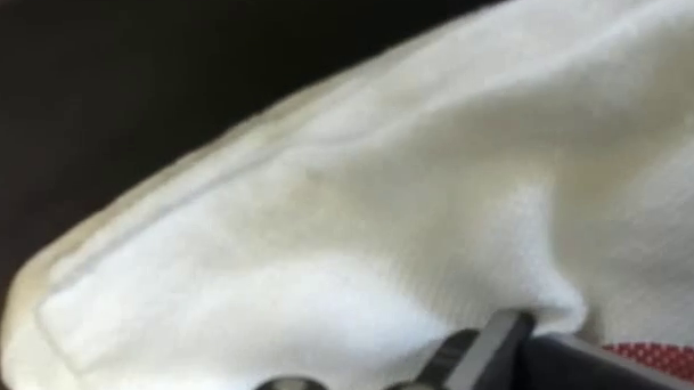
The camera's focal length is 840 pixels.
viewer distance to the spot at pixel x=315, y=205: 15 centimeters
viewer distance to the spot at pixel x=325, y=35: 16 centimeters
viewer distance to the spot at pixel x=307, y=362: 15 centimeters
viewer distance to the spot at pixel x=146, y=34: 15 centimeters
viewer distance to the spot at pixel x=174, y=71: 16 centimeters
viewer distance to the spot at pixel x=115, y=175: 17 centimeters
